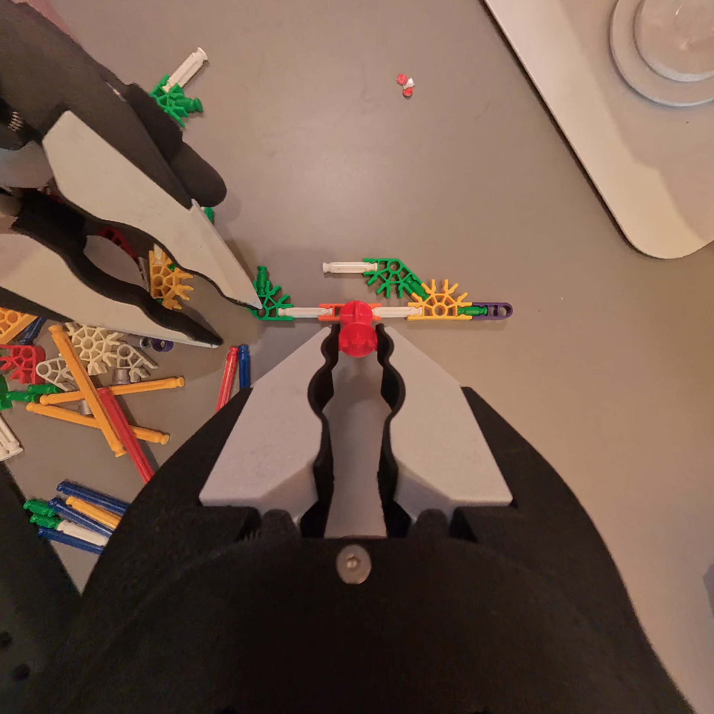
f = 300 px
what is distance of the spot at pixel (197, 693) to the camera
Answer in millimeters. 37 millimeters.
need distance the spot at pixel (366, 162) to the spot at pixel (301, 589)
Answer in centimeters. 21.0 centimeters.
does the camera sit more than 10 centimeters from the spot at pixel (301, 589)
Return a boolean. False
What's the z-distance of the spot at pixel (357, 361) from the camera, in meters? 0.188 meters.
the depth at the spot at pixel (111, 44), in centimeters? 18.5 centimeters.
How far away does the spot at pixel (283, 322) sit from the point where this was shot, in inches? 7.4 inches.
